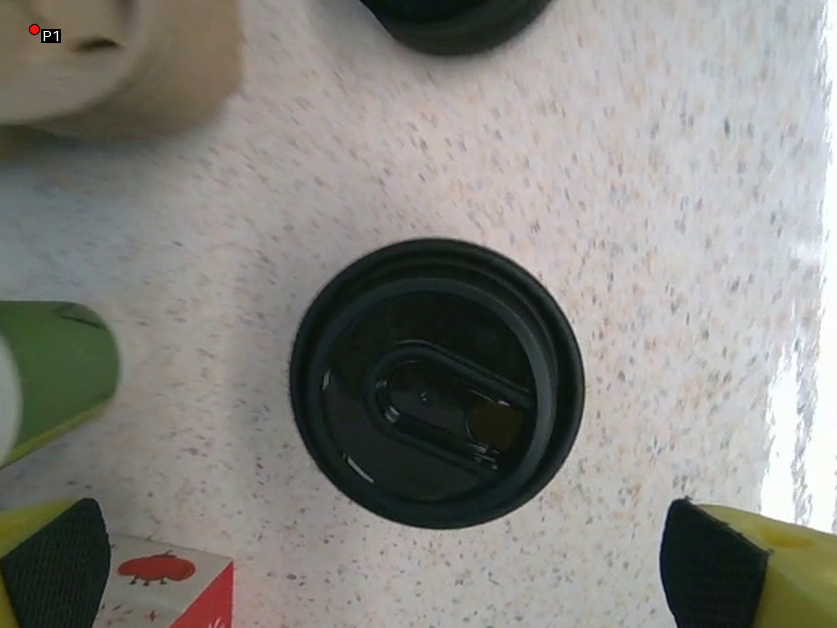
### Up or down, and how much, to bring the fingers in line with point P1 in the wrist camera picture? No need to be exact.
Relative to where the jaws point in the wrist view, point P1 is 56 mm up.

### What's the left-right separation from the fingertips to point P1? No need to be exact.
The sideways correction needed to align the end effector with point P1 is 146 mm left.

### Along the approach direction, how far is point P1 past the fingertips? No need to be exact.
Projected onto the approach axis, the distance from the fingertips to point P1 comes to 212 mm.

